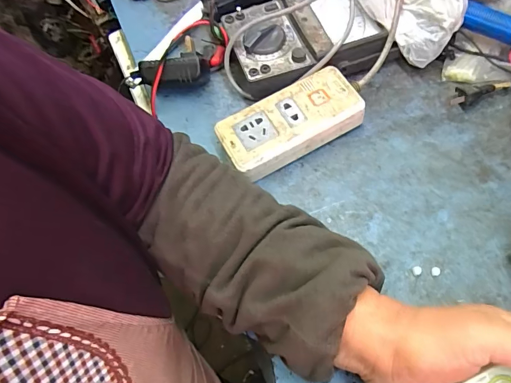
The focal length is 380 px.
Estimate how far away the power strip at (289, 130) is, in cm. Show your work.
Edge pixels: (228, 157), (355, 89)
Physical size ≈ 15.3 cm
Size in the image = √((355 - 228)² + (157 - 89)²) = 144 px
Distance from the camera = focal length · physical size / size in the image = 380 · 15.3 / 144 = 40.4 cm
